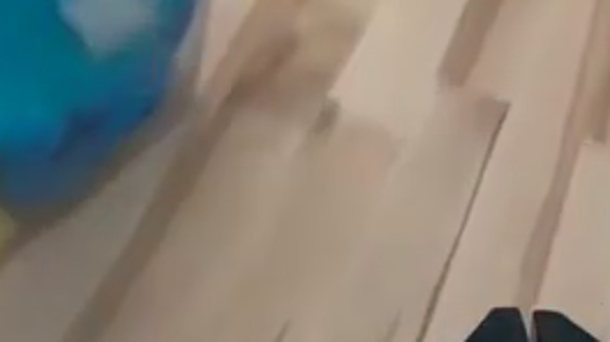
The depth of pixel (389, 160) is 36 centimetres.
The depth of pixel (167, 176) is 35 centimetres.
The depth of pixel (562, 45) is 42 centimetres.
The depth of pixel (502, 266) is 34 centimetres.
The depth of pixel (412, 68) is 40 centimetres.
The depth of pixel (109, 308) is 31 centimetres.
